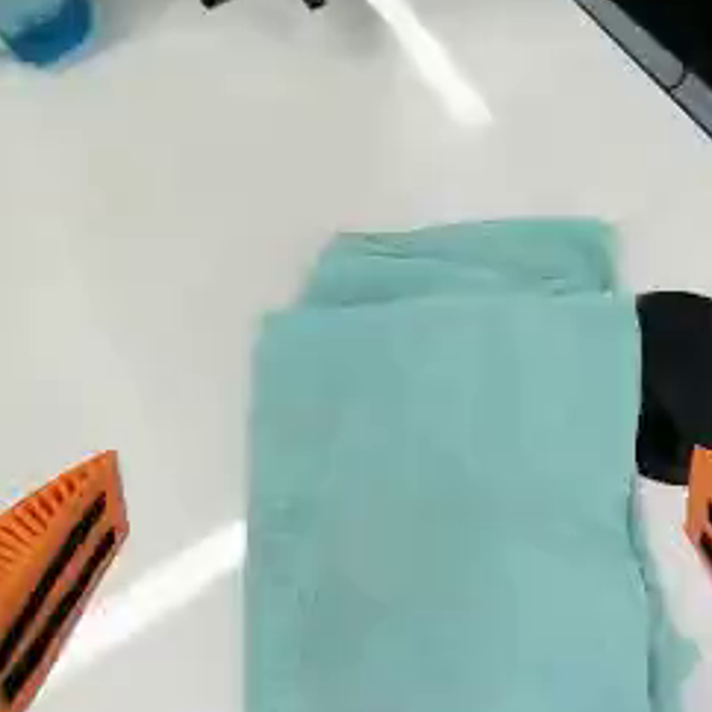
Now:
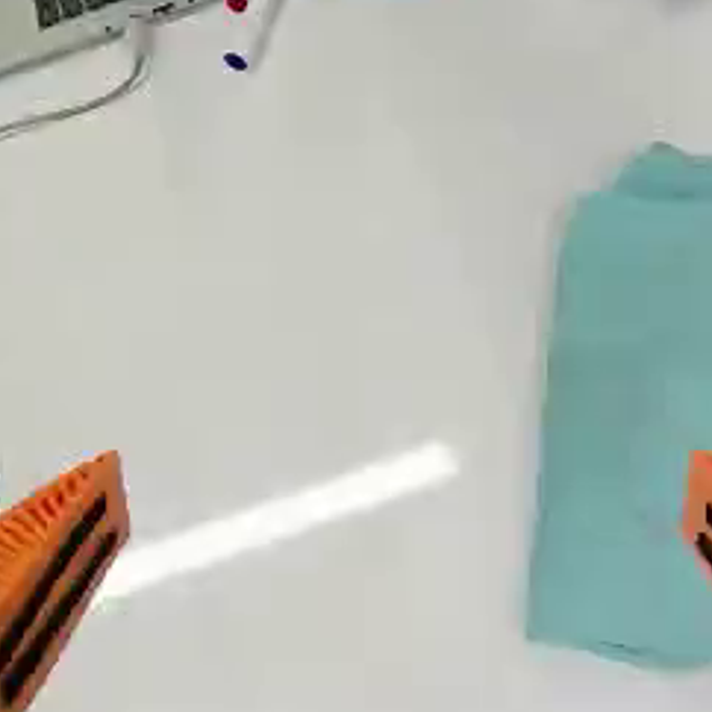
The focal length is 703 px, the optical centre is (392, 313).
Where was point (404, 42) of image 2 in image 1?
[70, 146]
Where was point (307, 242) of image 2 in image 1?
out of view
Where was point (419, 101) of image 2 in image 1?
[91, 217]
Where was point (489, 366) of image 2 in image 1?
[191, 537]
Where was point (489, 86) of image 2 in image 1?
[169, 185]
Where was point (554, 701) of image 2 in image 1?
out of view
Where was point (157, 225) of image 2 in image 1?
out of view
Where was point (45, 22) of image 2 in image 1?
out of view
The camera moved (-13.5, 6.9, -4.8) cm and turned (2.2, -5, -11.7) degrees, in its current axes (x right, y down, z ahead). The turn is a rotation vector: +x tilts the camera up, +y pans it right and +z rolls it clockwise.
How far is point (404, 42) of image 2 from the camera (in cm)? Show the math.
Same point in image 1: (70, 146)
Lens distortion: small
With the camera's turn undone = (70, 146) rotated by (-2.2, 5, 11.7) degrees = (179, 126)
Shift in x = 179 − 404 = -225 px
Pixels from centre = 179 − 392 = -213 px
Depth = (focal length × move right − pixels from centre × move ahead) ÷ shift = (703 × (-13.5) − (-213) × (-4.8)) ÷ (-225) = (-9490.5 − 1022.4) ÷ (-225) = -10512.9 ÷ (-225) = 46.7 cm
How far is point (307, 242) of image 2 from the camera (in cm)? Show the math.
Same point in image 1: out of view, so can't triangulate
Depth ≈ 41.4 cm
